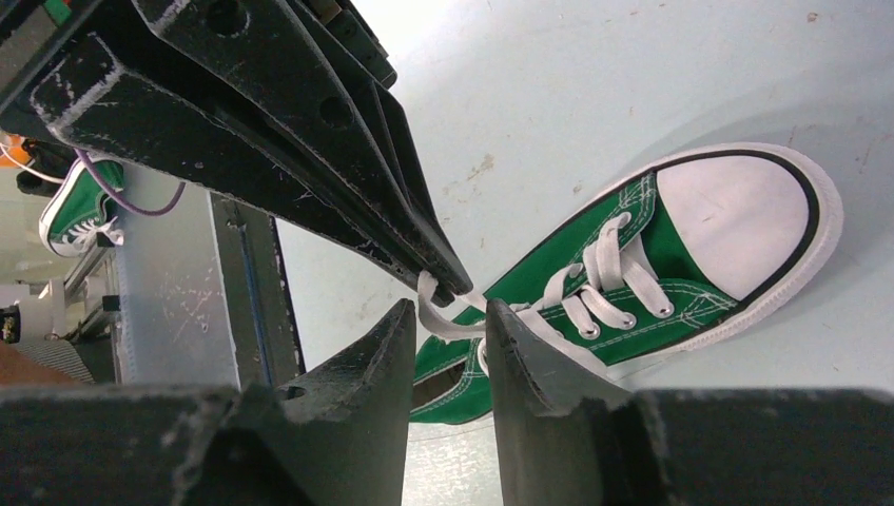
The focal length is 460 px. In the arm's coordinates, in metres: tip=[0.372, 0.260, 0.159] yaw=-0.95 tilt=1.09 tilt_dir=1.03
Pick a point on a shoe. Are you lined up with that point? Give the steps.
Shoe: at (694, 247)
Going straight down, the gripper lands at: (565, 299)
Gap right in the picture: about 0.054 m
Gap up in the picture: about 0.023 m
Picture right, in the arm's axes = (cos(yaw), sin(yaw)) = (cos(-0.95), sin(-0.95)) = (0.582, -0.813)
Picture up, in the arm's axes = (-sin(yaw), cos(yaw)) = (0.813, 0.582)
Move = gap right * picture right + gap up * picture up = 0.054 * (0.582, -0.813) + 0.023 * (0.813, 0.582) = (0.050, -0.031) m
New position = tip + move = (0.372, 0.260) + (0.050, -0.031) = (0.422, 0.229) m
Distance to move = sqrt(0.050^2 + (-0.031)^2) = 0.059 m
Lined up (within 0.02 m)? 0.059 >= 0.02, so no
